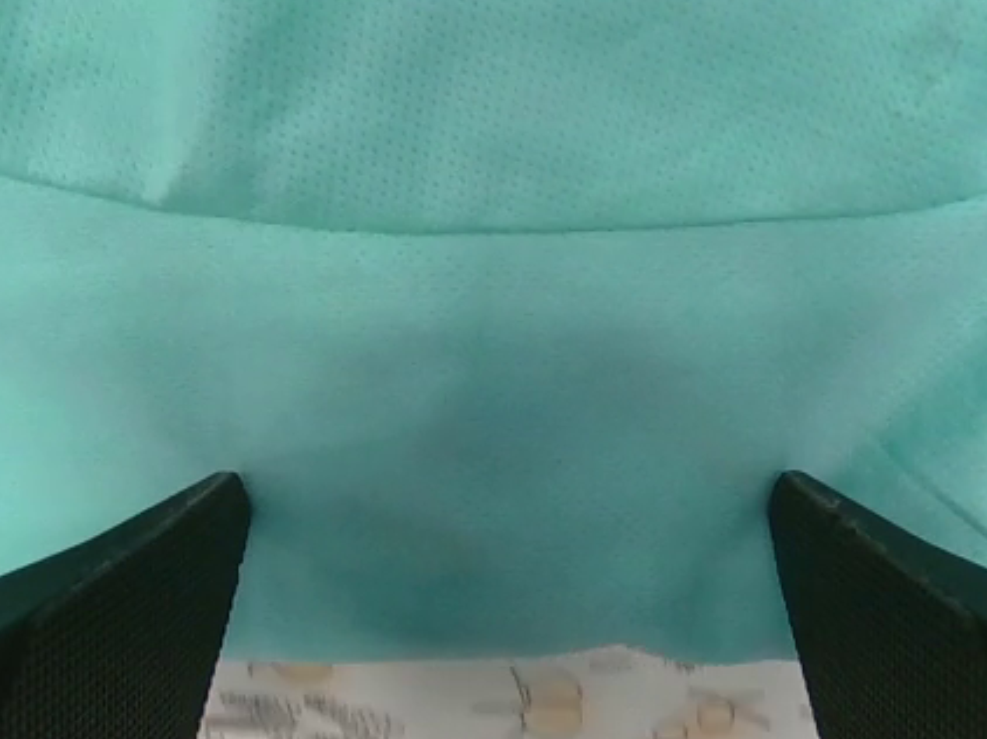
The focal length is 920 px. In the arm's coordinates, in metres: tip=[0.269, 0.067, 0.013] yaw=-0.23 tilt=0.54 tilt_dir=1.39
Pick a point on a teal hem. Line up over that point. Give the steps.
Teal hem: at (515, 391)
Going straight down, the gripper lands at: (507, 492)
Offset right in the picture ≈ 0.002 m
Offset up in the picture ≈ 0.018 m
Picture right, in the arm's axes = (cos(yaw), sin(yaw)) = (cos(-0.23), sin(-0.23)) = (0.974, -0.228)
Picture up, in the arm's axes = (-sin(yaw), cos(yaw)) = (0.228, 0.974)
Move = offset right × picture right + offset up × picture up = 0.002 × (0.974, -0.228) + 0.018 × (0.228, 0.974) = (0.006, 0.017) m
Goal = tip + move = (0.269, 0.067) + (0.006, 0.017) = (0.275, 0.084) m
Distance to move = √(0.006² + 0.017²) = 0.018 m
Lined up to begin with (within 0.02 m)? 0.018 < 0.02, so yes
